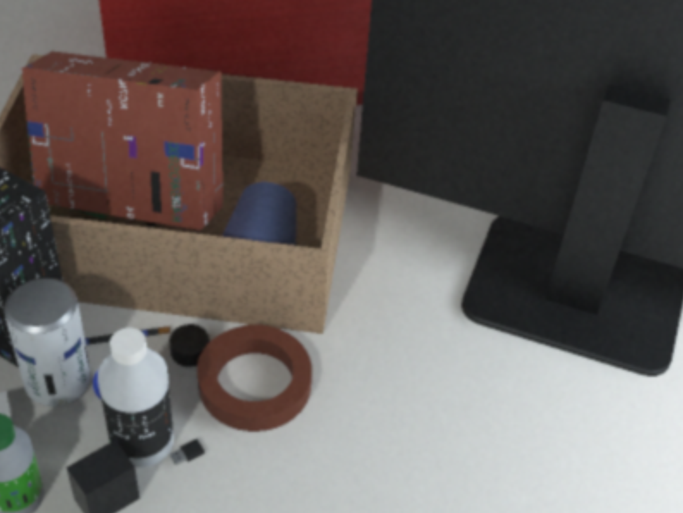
<question>What's the range from the camera to the can at x=49, y=341? Roughly is fine.</question>
<answer>Its depth is about 38 inches.</answer>
<question>How far off is the surface at x=233, y=176 from the can at x=49, y=341? Roughly is fine.</question>
<answer>It's about 15 inches.</answer>
<question>Estimate the distance between the camera and the surface at x=453, y=54. Roughly is fine.</question>
<answer>The camera is 40 inches from the surface at x=453, y=54.</answer>
<question>is the surface at x=131, y=508 nearer to camera compared to the surface at x=506, y=317
True or false?</question>
<answer>True.</answer>
<question>Could you estimate how far the surface at x=233, y=176 is from the camera? Roughly is fine.</question>
<answer>It's roughly 50 inches from the lens.</answer>
<question>what is distance between the surface at x=506, y=317 and the surface at x=183, y=166
Roughly is fine.</question>
<answer>Roughly 15 inches in a straight line.</answer>
<question>Distance of the surface at x=183, y=166 from the lens? Roughly is fine.</question>
<answer>Depth: 43 inches.</answer>
<question>From the camera, how far is the surface at x=429, y=205? Roughly is fine.</question>
<answer>Close to 50 inches.</answer>
